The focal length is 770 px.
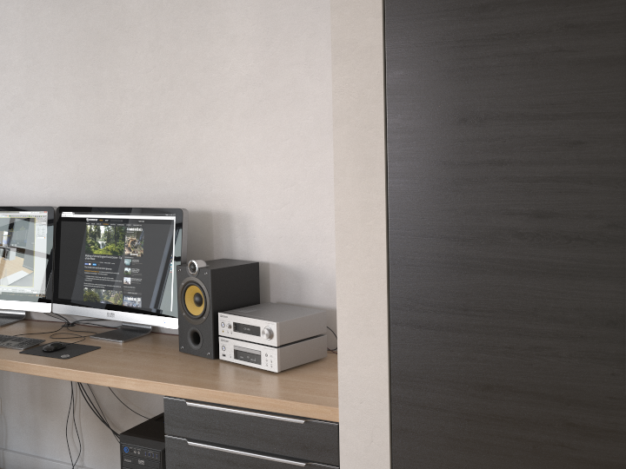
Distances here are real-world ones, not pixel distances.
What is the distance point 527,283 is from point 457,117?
45 cm

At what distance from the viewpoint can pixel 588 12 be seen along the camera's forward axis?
72.1 inches

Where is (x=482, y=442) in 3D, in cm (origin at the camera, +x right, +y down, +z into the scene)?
(44, 54, 204)

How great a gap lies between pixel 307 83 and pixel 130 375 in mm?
1209

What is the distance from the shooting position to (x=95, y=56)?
127 inches

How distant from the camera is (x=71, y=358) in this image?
9.21 feet

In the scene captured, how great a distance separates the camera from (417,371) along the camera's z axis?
2100 mm

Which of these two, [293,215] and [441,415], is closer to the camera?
[441,415]

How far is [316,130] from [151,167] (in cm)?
77

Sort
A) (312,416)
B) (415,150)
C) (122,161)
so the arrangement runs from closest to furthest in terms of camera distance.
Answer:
1. (415,150)
2. (312,416)
3. (122,161)

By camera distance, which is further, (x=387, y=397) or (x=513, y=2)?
(x=387, y=397)

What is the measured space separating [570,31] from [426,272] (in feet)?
2.27

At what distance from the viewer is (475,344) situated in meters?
2.03

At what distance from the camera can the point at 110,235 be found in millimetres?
3111

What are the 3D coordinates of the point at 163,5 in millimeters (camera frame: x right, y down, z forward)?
(-602, -925, 3055)

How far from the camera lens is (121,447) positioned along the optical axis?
2.63 metres

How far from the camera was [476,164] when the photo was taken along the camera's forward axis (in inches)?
77.9

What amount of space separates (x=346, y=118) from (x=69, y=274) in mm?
1663

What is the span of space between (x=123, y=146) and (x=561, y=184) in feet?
6.34

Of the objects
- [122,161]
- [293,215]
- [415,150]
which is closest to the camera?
[415,150]

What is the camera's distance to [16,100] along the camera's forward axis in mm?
3454

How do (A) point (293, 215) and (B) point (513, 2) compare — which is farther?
(A) point (293, 215)

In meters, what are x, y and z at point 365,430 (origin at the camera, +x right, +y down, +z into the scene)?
(0.14, 0.55, 2.18)
